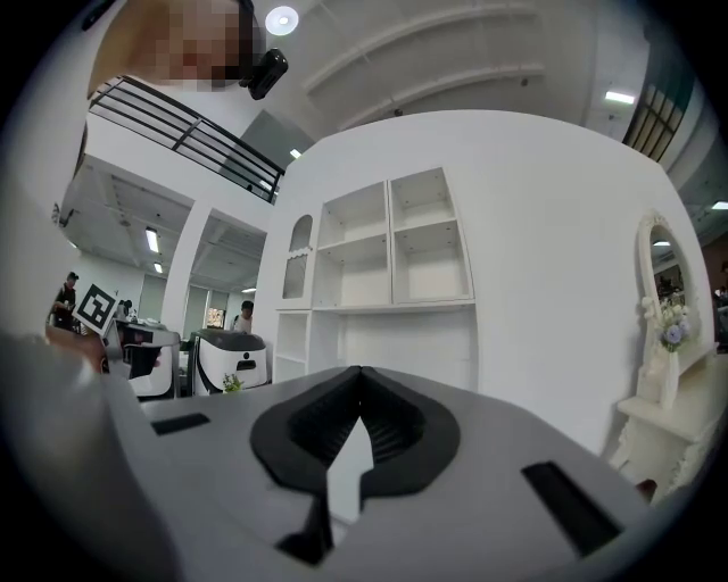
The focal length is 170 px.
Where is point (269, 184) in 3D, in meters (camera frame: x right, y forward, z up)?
(-1.498, 2.295, 1.612)

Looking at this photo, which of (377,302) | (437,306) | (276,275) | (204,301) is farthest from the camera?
(204,301)

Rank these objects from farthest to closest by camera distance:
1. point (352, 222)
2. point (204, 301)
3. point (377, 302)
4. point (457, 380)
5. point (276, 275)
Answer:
point (204, 301), point (276, 275), point (352, 222), point (377, 302), point (457, 380)

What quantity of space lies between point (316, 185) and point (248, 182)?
1375 mm

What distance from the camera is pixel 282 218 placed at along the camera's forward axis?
6.147 feet

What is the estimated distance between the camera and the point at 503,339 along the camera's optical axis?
0.454 metres

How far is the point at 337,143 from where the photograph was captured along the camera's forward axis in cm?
169.2

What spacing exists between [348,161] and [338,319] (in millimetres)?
1460

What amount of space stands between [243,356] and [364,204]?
1359 millimetres

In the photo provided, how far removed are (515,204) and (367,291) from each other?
2.994 feet

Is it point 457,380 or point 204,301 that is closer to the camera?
point 457,380

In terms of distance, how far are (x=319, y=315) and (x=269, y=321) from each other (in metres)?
1.008

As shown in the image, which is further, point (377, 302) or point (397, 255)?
point (377, 302)

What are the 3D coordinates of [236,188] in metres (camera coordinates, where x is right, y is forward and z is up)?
(-1.616, 1.708, 1.245)

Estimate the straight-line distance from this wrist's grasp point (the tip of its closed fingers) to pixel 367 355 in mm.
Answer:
876

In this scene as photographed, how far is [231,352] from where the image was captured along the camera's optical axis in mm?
1000

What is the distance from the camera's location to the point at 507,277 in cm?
52.1

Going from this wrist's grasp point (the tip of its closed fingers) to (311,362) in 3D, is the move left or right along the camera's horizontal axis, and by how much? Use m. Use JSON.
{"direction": "left", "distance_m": 0.240}

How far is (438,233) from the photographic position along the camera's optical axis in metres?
0.682

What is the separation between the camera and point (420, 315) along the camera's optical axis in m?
0.824

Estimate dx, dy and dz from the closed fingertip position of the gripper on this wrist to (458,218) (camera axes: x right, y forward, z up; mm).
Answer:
(366, 465, 306)

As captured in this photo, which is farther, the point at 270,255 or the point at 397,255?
the point at 270,255

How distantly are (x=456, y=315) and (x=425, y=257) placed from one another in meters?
0.324

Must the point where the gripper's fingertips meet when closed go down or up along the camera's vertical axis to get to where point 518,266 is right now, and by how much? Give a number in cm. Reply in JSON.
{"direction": "up", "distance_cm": 12.7}

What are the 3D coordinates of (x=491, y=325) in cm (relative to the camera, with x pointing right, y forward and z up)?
(41.9, 47.6, -13.0)

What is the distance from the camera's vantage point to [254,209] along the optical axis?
1.939 m

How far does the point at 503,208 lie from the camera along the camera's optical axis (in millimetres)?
659
